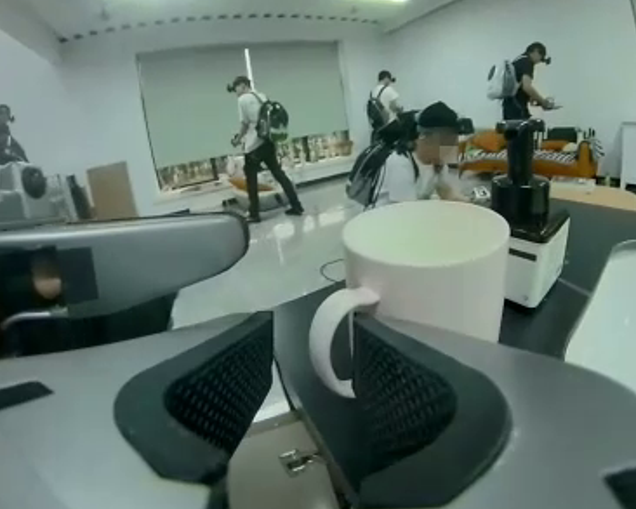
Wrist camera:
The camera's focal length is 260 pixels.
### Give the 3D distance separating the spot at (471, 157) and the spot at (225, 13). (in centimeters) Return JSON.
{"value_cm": 399.5}

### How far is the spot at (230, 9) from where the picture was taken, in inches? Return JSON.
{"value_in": 97.0}

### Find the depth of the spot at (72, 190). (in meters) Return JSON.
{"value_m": 2.776}

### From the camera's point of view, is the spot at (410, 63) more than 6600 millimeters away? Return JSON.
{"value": false}

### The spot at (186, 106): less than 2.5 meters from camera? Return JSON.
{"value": false}

